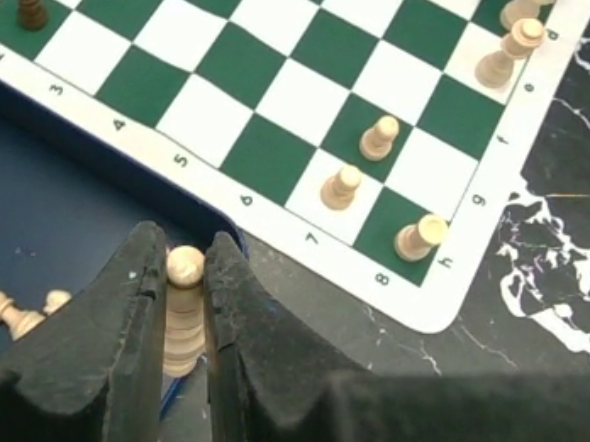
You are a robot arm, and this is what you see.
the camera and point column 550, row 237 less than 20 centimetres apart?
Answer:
No
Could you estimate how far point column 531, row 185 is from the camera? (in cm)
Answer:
38.7 centimetres
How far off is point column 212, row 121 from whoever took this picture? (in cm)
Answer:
36.3 centimetres
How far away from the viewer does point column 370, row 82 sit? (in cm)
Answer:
38.6 centimetres
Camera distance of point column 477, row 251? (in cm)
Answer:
36.9 centimetres
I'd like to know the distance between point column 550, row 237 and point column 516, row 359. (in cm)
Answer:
6.4 centimetres
